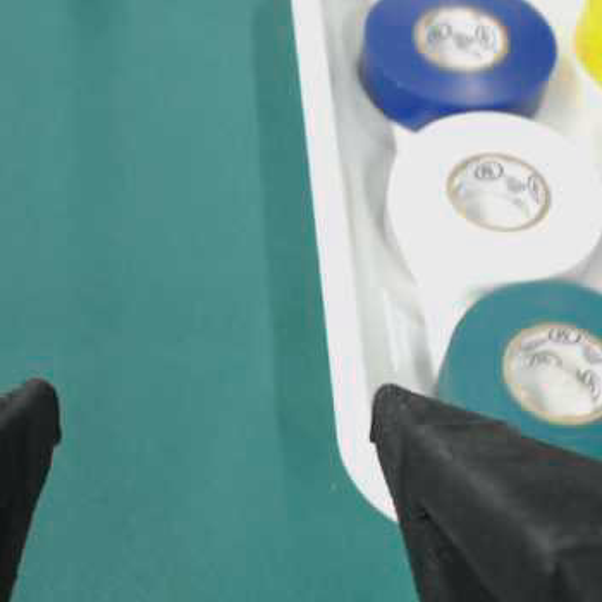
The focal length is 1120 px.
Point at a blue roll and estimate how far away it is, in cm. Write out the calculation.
Position in the image: (454, 45)
Endpoints: (362, 62), (553, 36)
Size in pixels = √((553 - 362)² + (62 - 36)²) = 193 px
Actual size ≈ 7.6 cm
Distance from the camera = focal length · actual size / size in pixels = 1120 · 7.6 / 193 = 44.1 cm
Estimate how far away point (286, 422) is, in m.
0.36
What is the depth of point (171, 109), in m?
0.43
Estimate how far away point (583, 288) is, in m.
0.37
